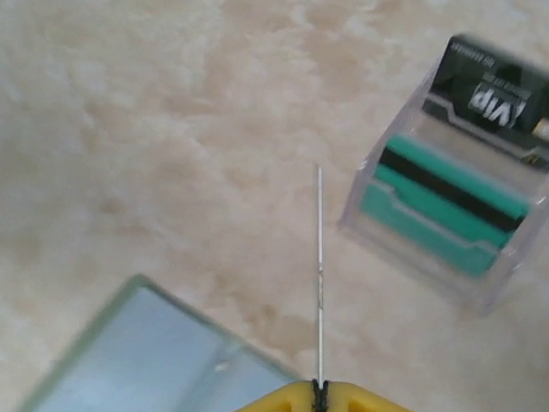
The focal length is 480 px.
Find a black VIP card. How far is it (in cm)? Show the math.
Location: (533, 113)
Edges: (491, 142), (527, 64)
Size in pixels = √((527 − 491)² + (142 − 64)²) = 86 px
True size ≈ 5.0 cm
Depth = focal length × true size / size in pixels = 480 × 5.0 / 86 = 27.9 cm
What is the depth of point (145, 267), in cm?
29.8
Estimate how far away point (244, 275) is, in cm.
29.6
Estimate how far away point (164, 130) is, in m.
0.350
